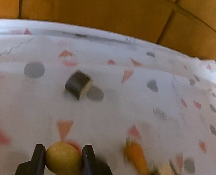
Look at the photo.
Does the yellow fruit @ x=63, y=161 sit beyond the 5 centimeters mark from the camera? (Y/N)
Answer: Y
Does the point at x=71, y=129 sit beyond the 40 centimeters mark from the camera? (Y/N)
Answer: N
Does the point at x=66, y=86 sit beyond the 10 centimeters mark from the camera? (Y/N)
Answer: Y
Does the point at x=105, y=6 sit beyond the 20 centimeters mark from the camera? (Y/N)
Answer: Y
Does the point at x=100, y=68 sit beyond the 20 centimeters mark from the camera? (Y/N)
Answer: Y
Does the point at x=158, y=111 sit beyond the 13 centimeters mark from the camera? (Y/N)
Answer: Y
